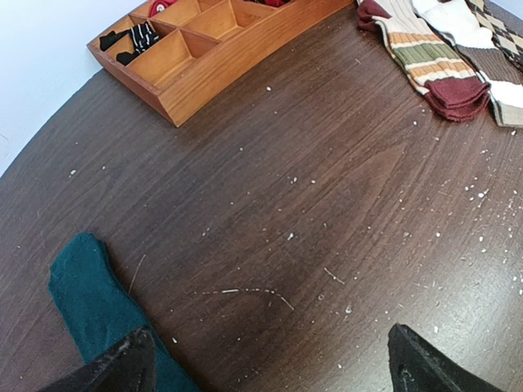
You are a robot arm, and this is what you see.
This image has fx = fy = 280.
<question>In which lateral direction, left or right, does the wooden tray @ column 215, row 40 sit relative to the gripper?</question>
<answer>Left, that's it.</answer>
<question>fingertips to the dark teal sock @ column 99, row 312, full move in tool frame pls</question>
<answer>Move the gripper 0.147 m to the left, 0.078 m down and 0.070 m forward.</answer>
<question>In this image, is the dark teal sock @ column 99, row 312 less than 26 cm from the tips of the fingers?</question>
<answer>yep</answer>
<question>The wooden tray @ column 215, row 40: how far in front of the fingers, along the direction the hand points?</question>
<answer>Roughly 0.232 m.</answer>
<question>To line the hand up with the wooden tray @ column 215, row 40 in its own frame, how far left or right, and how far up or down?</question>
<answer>Aligning the claw with the wooden tray @ column 215, row 40 in the gripper frame takes 0.060 m to the left and 0.136 m up.</answer>
